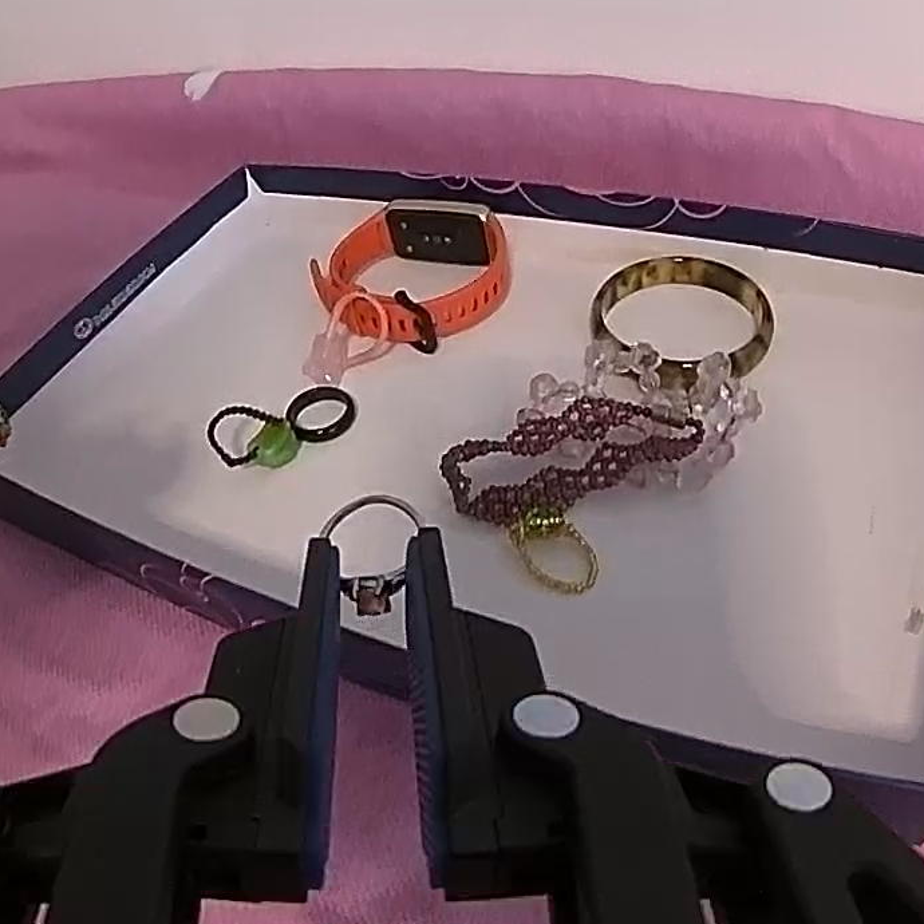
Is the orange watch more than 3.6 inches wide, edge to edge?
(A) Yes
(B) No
B
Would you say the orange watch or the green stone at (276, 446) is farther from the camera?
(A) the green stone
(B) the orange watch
B
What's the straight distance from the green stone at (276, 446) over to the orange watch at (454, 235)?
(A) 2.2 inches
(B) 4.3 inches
B
